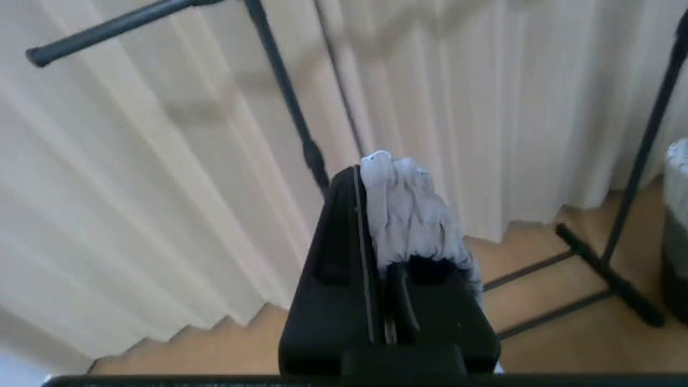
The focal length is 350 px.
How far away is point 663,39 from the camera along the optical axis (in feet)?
2.97

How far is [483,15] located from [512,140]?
409mm

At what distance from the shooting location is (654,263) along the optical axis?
1.10m

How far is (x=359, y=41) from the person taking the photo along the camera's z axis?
0.80m

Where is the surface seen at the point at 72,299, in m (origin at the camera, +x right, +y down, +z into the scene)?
(-0.887, 0.358, 1.176)

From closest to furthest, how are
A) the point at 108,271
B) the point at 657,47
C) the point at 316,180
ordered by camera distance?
the point at 316,180, the point at 657,47, the point at 108,271

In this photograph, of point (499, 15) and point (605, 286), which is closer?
point (499, 15)

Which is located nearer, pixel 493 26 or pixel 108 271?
pixel 493 26

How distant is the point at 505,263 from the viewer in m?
1.26

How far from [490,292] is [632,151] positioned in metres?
0.65

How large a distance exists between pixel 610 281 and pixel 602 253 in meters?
0.12

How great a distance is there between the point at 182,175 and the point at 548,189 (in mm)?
1145

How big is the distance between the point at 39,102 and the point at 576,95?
1.28 meters

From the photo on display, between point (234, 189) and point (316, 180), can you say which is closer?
point (316, 180)

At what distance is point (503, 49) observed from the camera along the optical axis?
2.749 feet

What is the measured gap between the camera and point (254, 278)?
1.28 meters

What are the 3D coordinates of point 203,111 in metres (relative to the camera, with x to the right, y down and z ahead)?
(-0.318, -0.191, 0.836)

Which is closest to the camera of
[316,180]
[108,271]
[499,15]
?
[316,180]

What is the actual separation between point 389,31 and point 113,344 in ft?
4.98

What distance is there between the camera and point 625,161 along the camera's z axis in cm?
117.4

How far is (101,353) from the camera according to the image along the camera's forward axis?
1.43 metres

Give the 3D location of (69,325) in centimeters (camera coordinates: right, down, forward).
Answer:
(-97.5, 48.3, 127.7)

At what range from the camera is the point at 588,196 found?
124.1 centimetres
